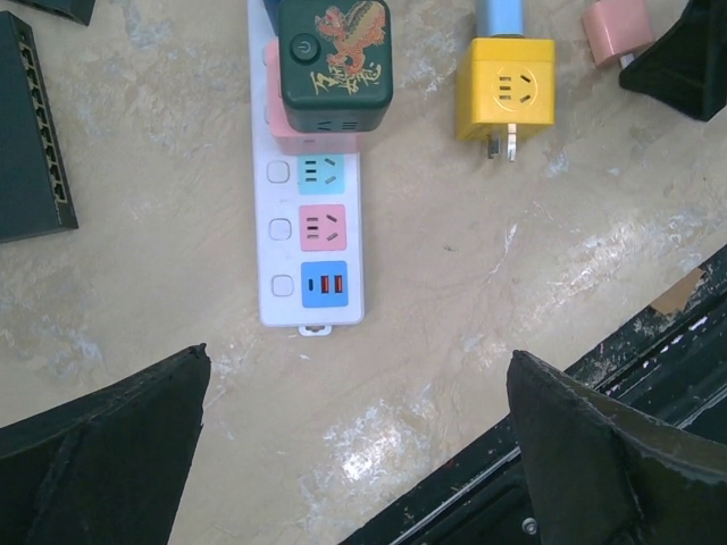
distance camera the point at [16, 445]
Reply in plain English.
Estimated at 7.6 centimeters.
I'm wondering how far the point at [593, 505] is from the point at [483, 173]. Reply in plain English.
approx 33.5 centimeters
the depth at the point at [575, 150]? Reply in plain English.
The camera is 39.3 centimeters from the point at [575, 150].
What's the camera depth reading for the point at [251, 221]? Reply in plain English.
Close to 39.4 centimeters.
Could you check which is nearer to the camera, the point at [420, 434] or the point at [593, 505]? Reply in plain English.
Going with the point at [593, 505].
